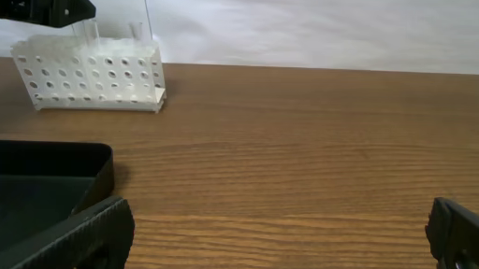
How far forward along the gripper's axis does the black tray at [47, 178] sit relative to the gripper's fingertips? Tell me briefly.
Roughly 0.184 m ahead of the tips.
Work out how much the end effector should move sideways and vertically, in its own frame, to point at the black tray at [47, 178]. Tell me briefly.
It's 0.256 m left and 0.138 m down.
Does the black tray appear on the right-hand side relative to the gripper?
No.
